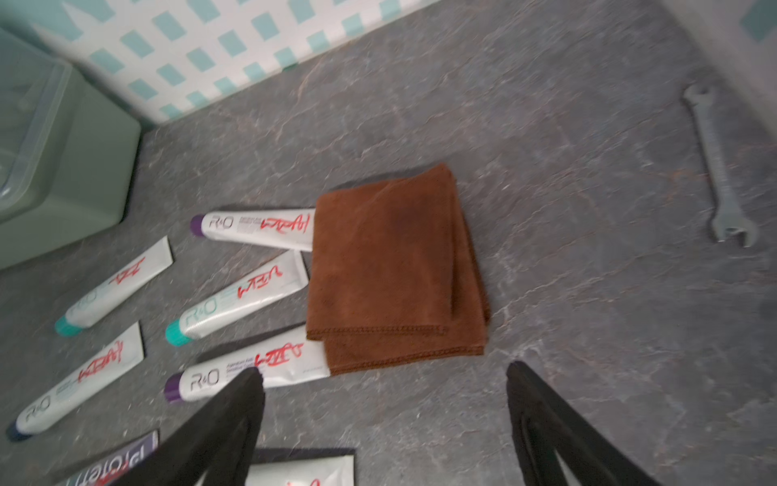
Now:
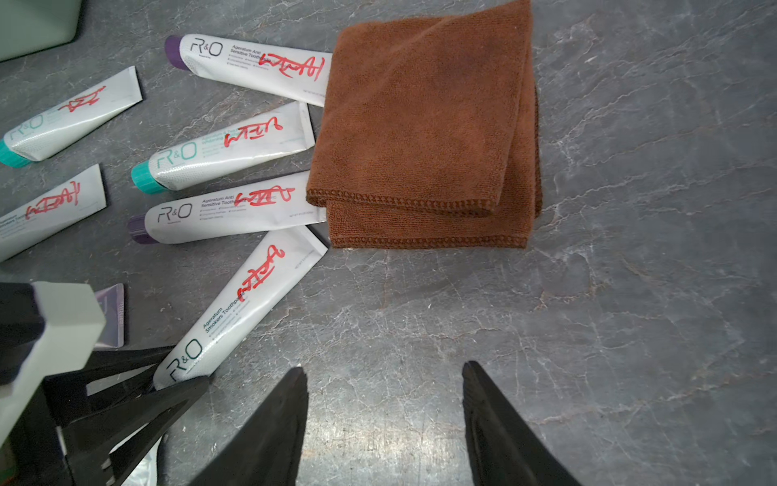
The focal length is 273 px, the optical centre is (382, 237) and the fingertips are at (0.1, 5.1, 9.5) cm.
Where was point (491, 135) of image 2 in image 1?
[435, 269]
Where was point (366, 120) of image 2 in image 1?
[344, 265]
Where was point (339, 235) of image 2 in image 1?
[335, 365]
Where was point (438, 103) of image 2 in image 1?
[395, 245]
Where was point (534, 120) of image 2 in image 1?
[468, 248]
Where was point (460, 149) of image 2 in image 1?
[416, 281]
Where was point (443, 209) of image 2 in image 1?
[412, 332]
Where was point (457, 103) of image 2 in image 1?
[408, 244]
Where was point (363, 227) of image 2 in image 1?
[353, 353]
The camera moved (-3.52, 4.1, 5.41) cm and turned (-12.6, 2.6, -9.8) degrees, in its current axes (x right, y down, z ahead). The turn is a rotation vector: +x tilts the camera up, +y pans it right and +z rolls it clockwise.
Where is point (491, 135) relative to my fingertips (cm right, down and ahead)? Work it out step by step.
Match in image 1: (435, 269)
Lens distortion: small, but non-square pixels can throw off triangulation
Depth by eye ~ 17.1 cm
Right of the camera ~ 6.8 cm
Down from the camera ~ -6.0 cm
Offset = (right, down, depth) - fingertips = (6.8, -6.0, 17.1) - (0.1, 5.1, 9.5) = (6.7, -11.1, 7.6) cm
Would the fingertips close on that exact spot? no
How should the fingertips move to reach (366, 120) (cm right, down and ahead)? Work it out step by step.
Match in image 1: (344, 265)
Lens distortion: small, but non-square pixels can throw off triangulation
Depth by eye ~ 20.2 cm
Right of the camera ~ -1.2 cm
Down from the camera ~ -8.1 cm
Offset = (right, down, depth) - fingertips = (-1.2, -8.1, 20.2) - (0.1, 5.1, 9.5) = (-1.3, -13.2, 10.7) cm
Would the fingertips close on that exact spot? no
